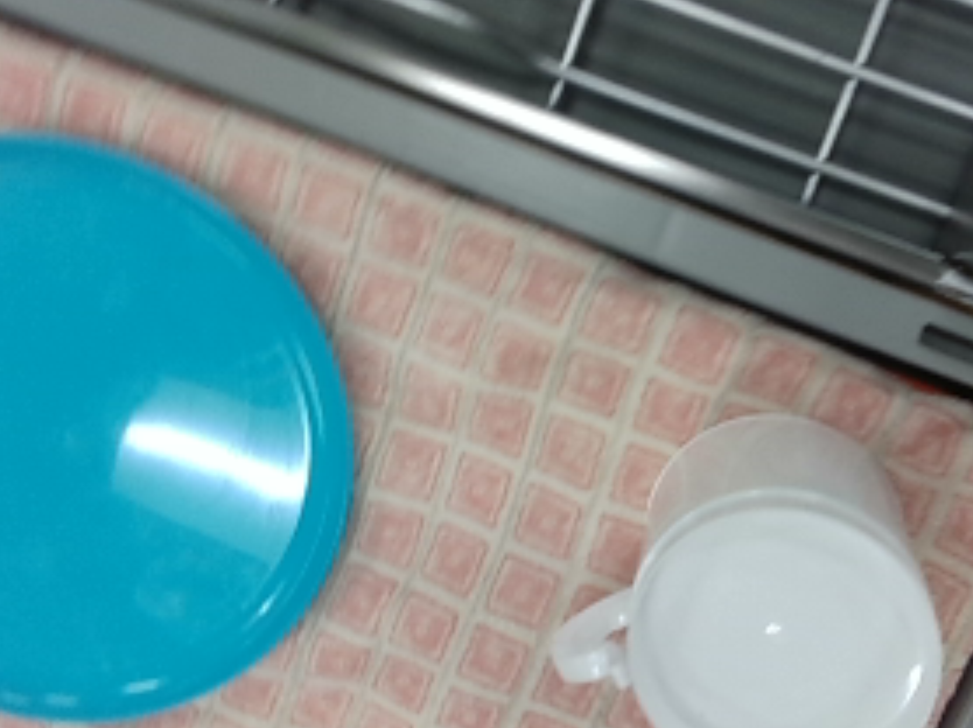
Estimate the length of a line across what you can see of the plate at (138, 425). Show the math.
True size ≈ 15.3 cm
Edge pixels: (174, 705), (175, 183)
Apparent size = √((175 - 174)² + (705 - 183)²) = 522 px
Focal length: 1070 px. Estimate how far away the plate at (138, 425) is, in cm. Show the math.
Distance = focal length · true size / apparent size = 1070 · 15.3 / 522 = 31.4 cm
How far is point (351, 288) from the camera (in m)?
0.306
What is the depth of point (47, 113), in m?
0.295
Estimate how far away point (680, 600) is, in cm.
23.3
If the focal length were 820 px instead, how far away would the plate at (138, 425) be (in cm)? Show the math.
Distance = focal length · true size / apparent size = 820 · 15.3 / 522 = 24.0 cm
